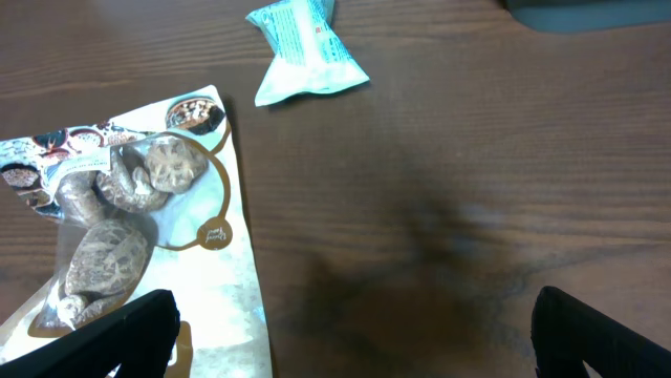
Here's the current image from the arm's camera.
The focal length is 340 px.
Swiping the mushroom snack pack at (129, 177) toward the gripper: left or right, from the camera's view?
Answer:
Right
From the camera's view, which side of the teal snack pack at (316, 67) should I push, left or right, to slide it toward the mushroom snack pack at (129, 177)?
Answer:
Right
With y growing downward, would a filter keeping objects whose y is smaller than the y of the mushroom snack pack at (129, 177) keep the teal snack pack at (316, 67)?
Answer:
Yes
